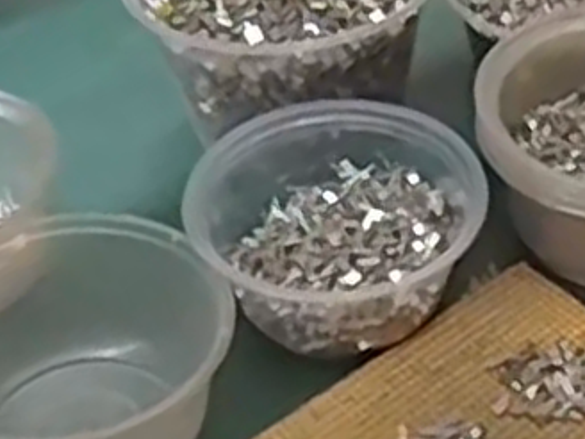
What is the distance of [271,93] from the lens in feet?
1.686

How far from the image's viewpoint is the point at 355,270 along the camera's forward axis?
0.448 m

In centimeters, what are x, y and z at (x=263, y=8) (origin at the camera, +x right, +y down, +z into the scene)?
(-1.3, -9.1, 51.9)

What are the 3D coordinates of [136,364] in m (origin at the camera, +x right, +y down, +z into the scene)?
(-0.061, 0.057, 0.470)

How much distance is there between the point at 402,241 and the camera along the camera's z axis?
46.3cm

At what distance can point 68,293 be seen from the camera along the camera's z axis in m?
0.481

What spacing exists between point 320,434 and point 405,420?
3.2 cm

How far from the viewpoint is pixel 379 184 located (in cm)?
48.7

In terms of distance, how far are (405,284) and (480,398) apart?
5.0cm

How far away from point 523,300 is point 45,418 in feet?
0.627

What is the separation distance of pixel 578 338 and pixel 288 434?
0.117 meters

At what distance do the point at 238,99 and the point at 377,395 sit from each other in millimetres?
150

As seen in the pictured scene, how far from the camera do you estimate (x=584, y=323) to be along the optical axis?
458 millimetres

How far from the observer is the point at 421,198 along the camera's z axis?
478 millimetres

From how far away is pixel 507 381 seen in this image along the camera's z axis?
1.440 feet

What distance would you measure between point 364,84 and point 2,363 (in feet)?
0.623

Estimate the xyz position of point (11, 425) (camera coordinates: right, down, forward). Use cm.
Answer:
(-10.5, 7.7, 45.0)

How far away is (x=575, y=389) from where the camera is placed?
1.408ft
